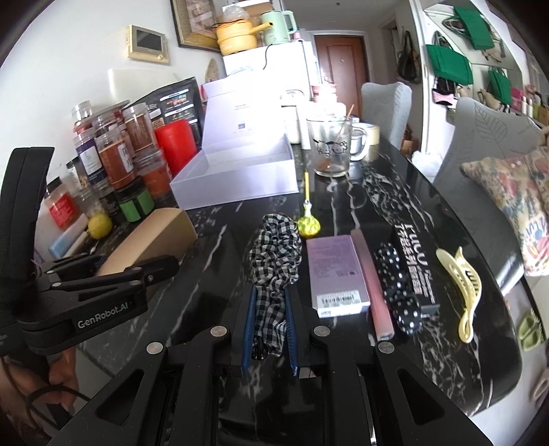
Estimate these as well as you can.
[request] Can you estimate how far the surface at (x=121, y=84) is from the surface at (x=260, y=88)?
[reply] About 452mm apart.
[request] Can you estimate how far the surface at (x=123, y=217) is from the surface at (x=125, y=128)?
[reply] About 205mm apart.
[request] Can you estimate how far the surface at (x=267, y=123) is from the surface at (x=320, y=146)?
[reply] About 228mm apart.
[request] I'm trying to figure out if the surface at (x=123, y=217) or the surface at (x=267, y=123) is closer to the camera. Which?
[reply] Pretty sure it's the surface at (x=123, y=217).
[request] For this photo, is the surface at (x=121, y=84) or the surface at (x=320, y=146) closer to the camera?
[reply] the surface at (x=320, y=146)
